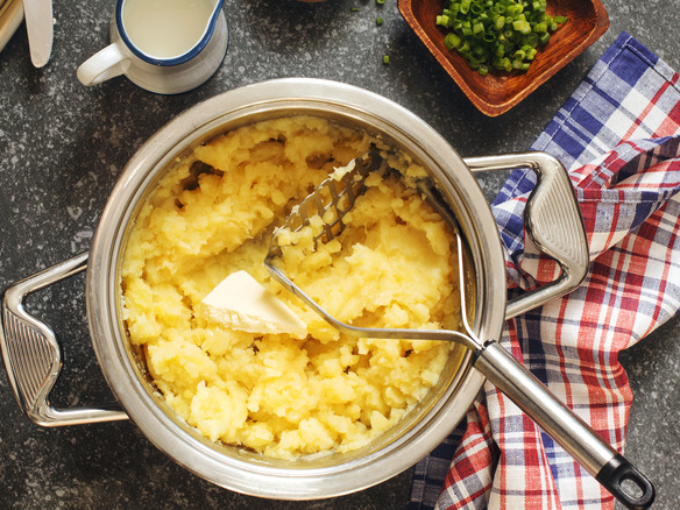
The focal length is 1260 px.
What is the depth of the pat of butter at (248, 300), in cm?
76.6
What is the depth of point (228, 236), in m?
0.769
